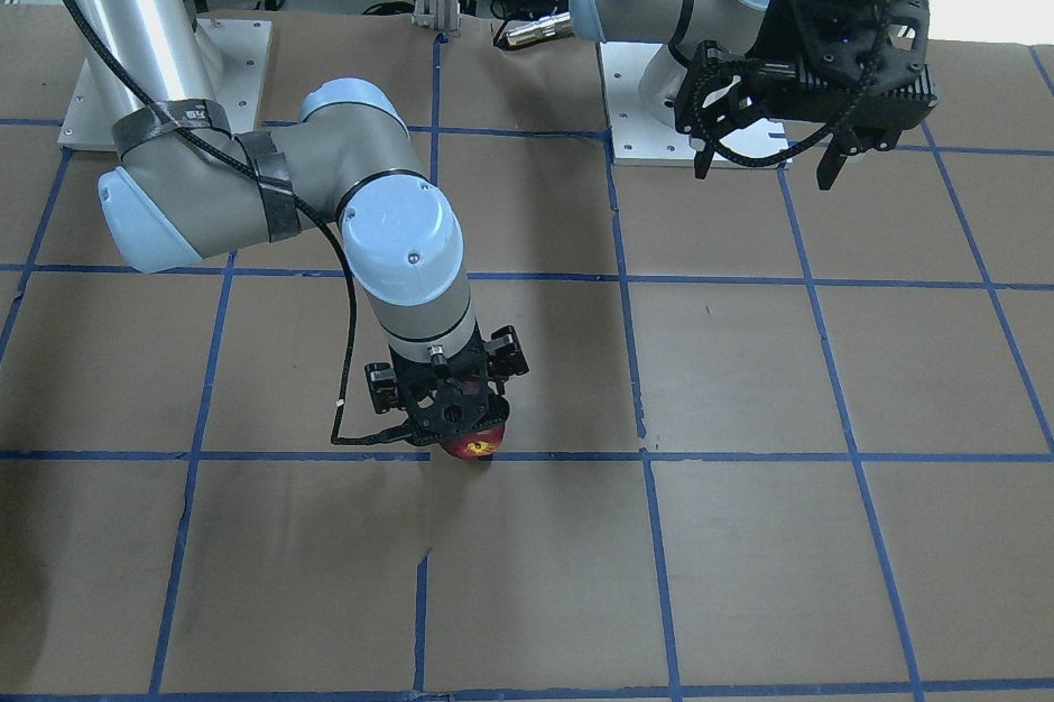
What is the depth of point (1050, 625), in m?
0.794
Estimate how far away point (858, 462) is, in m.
0.870
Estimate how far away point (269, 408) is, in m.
0.872
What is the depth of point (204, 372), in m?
0.895
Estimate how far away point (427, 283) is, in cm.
52.0
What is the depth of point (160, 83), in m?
0.533
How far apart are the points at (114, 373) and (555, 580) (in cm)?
53.9
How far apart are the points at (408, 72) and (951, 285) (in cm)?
79.2
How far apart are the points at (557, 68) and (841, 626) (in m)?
0.825
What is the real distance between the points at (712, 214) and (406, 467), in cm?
53.2
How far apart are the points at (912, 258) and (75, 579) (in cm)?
105.1
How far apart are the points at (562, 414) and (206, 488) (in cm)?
39.2
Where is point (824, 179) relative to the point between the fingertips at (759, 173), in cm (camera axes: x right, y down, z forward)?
4.3, 0.8, -1.5
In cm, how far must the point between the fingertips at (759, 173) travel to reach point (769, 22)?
13.5
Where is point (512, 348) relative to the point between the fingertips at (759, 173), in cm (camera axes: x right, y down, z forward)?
-18.2, 13.3, 11.4
